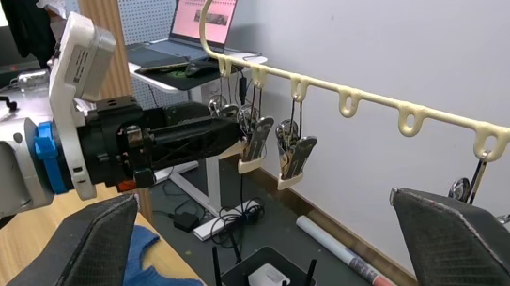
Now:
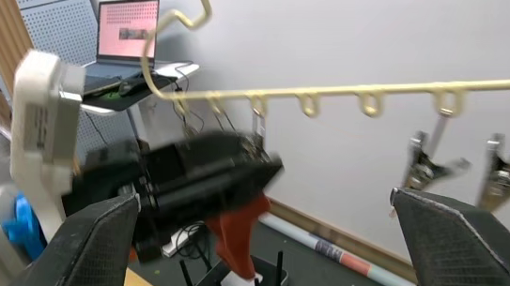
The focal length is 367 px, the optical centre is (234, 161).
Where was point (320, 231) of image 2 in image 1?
[357, 247]
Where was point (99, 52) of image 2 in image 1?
[172, 31]
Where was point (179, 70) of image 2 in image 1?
[247, 60]
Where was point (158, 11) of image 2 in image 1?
out of view
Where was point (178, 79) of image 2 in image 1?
[245, 69]
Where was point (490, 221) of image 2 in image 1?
on the gripper
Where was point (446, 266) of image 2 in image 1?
on the gripper
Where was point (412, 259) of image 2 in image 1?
on the gripper
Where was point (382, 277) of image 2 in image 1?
out of view
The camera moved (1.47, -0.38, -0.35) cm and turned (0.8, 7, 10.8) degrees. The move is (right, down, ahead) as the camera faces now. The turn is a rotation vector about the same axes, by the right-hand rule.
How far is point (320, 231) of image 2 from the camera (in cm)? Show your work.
Match in image 1: (357, 247)
Lens distortion: small
Corrected for the turn = (357, 247) rotated by (-0.8, -7, -10.8) degrees = (323, 230)
Disparity in x = 323 - 320 = 3 px, too small to triangulate
Estimated depth: about 135.4 cm
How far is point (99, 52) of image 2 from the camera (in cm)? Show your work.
Match in image 1: (172, 31)
Lens distortion: small
Corrected for the turn = (172, 31) rotated by (-0.8, -7, -10.8) degrees = (102, 51)
Disparity in x = 102 - 99 = 3 px, too small to triangulate
Estimated depth: about 144.6 cm
